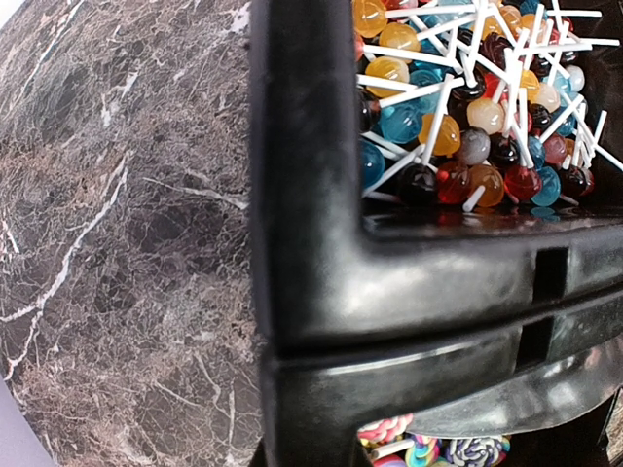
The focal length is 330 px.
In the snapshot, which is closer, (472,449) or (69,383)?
(472,449)

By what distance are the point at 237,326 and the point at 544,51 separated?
0.220 metres

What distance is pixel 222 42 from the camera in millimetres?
188

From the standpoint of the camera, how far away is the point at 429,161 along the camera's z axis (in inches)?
4.56

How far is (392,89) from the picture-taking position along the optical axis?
0.110 meters

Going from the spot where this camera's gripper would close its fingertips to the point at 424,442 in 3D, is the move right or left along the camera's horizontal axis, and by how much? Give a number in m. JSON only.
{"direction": "right", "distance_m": 0.042}

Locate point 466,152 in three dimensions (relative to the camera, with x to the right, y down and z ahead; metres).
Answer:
(0.061, -0.031, 0.111)

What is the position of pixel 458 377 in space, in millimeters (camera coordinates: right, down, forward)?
(24, 22, 45)

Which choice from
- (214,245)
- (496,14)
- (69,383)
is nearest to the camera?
(496,14)

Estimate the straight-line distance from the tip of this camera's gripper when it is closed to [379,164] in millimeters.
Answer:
85

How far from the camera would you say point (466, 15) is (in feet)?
0.351

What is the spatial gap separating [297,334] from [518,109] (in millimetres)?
131

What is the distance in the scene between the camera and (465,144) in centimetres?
11.2

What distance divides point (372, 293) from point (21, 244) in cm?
30.6

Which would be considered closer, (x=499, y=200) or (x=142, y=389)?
(x=499, y=200)

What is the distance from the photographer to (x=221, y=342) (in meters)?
0.195

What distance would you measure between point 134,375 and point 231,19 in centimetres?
25.5

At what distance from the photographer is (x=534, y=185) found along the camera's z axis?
0.109 meters

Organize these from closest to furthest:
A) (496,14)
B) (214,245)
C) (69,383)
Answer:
(496,14) < (214,245) < (69,383)

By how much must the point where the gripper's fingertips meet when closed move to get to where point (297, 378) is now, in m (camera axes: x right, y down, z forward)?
(-0.003, -0.035, -0.050)

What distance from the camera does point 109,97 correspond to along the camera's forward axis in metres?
0.200

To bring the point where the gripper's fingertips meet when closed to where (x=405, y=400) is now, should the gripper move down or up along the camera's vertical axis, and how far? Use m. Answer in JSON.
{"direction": "up", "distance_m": 0.029}

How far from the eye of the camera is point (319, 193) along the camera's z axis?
0.040m

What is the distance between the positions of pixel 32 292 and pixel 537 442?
370 mm

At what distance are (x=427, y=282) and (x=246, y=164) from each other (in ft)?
0.527

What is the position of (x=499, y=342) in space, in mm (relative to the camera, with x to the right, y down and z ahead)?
(32, 18, 46)

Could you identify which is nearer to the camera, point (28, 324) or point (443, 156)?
point (443, 156)
